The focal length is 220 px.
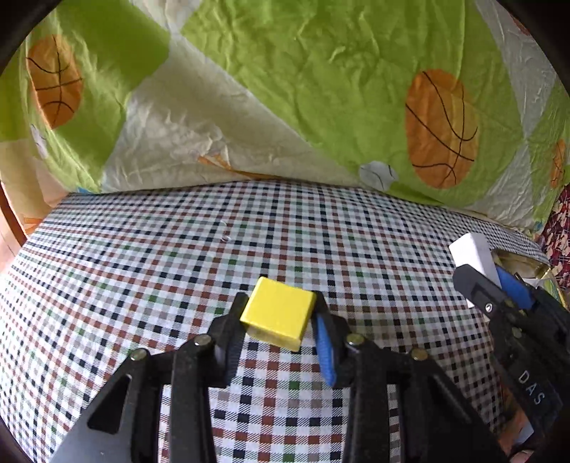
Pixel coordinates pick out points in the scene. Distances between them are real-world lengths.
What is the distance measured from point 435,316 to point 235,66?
0.990 feet

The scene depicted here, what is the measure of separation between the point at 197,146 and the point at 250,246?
5.24 inches

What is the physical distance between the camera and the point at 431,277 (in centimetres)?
18.8

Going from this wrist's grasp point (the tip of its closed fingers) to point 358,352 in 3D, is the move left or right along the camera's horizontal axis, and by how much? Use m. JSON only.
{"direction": "right", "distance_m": 0.029}

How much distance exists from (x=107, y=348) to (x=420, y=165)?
0.364 meters

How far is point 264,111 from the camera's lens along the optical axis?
0.200 meters

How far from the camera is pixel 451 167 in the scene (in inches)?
8.46

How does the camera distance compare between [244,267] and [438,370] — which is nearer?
[438,370]

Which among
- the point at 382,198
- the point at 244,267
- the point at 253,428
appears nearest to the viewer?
the point at 253,428

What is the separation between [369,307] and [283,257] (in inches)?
3.35

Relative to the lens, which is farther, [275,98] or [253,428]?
[275,98]

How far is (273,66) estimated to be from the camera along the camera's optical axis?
154mm

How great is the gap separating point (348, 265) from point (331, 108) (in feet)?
0.519

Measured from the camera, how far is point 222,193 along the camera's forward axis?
255 millimetres

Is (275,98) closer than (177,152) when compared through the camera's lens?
Yes

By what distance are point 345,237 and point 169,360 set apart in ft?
0.636

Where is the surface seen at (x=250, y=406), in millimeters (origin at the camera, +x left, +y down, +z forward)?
(16, 95, 101)

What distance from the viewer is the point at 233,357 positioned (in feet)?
0.248

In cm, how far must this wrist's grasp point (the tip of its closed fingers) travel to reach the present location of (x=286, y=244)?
8.0

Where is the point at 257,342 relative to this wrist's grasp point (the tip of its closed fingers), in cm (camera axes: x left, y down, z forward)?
(1.4, 3.0, 0.2)

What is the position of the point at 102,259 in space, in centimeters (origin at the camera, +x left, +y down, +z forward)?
(17.3, 1.6, 16.3)

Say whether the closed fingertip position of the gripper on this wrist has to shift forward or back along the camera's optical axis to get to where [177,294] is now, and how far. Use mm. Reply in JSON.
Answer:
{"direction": "forward", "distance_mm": 21}

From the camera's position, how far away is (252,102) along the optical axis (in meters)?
0.192

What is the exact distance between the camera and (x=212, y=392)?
0.104 meters

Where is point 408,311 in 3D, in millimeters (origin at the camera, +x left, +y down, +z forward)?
(-112, 59, 158)

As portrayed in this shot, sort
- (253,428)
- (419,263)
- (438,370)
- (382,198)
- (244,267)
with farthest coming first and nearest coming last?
(382,198)
(419,263)
(244,267)
(253,428)
(438,370)

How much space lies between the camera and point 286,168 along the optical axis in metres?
0.261
